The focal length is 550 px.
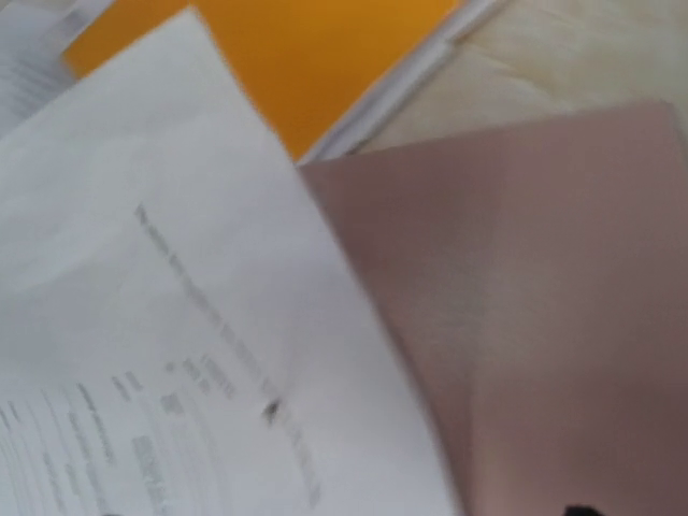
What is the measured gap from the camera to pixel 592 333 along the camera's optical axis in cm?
19.3

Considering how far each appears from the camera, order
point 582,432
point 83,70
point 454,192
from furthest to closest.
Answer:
point 83,70
point 454,192
point 582,432

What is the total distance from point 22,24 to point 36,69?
79mm

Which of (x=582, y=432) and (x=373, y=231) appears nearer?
(x=582, y=432)

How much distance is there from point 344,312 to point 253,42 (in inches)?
6.48

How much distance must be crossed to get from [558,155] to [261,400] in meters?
0.16

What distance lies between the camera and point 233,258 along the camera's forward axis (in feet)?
0.85

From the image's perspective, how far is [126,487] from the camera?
8.55 inches

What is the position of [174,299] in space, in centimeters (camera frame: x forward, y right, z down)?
(26.2, -8.0, 2.0)

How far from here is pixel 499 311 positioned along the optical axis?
0.679 ft

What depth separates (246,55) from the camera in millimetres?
292

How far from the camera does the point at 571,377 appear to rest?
0.19 meters

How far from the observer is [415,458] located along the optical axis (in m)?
0.20

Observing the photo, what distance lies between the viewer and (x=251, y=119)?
276mm

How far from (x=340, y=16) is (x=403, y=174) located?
0.10 metres

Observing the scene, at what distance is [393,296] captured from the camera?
0.729 ft

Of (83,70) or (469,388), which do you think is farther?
(83,70)

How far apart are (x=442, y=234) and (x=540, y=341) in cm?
5.9

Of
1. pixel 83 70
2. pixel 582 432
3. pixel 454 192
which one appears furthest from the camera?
pixel 83 70

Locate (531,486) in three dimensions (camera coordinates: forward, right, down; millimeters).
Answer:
(180, 69, 81)

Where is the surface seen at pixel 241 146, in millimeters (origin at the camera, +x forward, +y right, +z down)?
(274, -50, -57)

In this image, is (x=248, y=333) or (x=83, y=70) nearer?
(x=248, y=333)

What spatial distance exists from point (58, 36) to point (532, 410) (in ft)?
1.23
